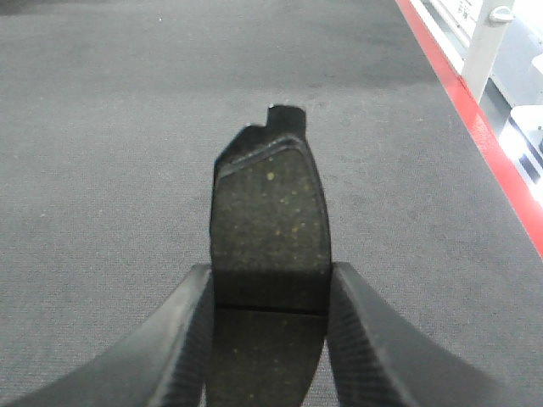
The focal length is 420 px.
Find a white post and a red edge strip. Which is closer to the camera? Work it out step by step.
White post: pixel (496, 14), depth ≈ 56.4 cm
Red edge strip: pixel (529, 211), depth ≈ 42.5 cm
Compare the depths: 42.5 < 56.4
Closer: red edge strip
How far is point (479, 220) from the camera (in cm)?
41.7
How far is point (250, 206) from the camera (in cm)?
12.0
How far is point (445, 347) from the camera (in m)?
0.322
